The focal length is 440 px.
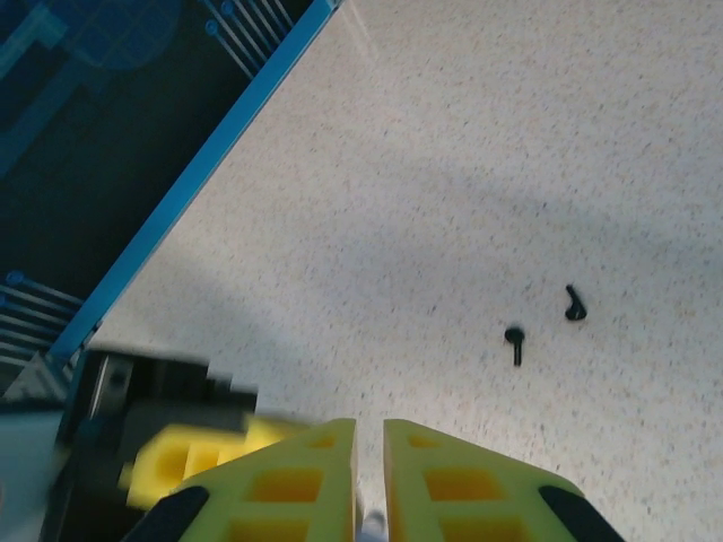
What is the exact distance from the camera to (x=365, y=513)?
36.8 centimetres

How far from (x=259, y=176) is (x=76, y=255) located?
0.934ft

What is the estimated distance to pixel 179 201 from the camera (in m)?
0.654

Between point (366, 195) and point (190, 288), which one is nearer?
point (366, 195)

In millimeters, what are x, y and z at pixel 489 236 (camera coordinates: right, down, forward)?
(121, -37, 424)

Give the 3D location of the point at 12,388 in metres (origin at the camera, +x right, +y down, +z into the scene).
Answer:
(-0.495, 0.160, 0.618)

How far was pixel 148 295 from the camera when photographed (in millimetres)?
582

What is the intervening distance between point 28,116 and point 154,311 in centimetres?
26.7

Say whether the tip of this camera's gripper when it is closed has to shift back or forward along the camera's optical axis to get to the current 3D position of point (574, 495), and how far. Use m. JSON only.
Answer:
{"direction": "back", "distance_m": 0.033}

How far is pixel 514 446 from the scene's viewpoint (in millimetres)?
345

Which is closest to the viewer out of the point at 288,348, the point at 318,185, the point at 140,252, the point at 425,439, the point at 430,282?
the point at 425,439

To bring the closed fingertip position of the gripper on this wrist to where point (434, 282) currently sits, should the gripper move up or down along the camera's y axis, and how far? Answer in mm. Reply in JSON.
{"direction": "up", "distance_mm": 28}

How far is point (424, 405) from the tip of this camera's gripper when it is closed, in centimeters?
30.7

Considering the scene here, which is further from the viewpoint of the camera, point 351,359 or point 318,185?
point 318,185

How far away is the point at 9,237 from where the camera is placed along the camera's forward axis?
0.547 m

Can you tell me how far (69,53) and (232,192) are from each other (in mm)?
239

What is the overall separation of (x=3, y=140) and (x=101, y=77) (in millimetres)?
133

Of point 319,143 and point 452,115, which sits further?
point 319,143

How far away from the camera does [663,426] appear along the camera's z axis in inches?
12.30

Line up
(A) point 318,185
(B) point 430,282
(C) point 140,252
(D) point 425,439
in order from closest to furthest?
(D) point 425,439
(B) point 430,282
(A) point 318,185
(C) point 140,252

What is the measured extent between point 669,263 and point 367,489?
0.310 m

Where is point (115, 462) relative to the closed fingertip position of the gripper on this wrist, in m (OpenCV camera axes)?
(-0.074, 0.020, 0.036)

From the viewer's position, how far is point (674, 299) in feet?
1.120

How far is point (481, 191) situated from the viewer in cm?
44.7

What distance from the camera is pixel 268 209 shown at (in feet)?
1.828

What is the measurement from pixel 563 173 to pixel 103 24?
1.816 feet

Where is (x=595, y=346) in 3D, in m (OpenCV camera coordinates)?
(0.186, 0.056, 0.350)
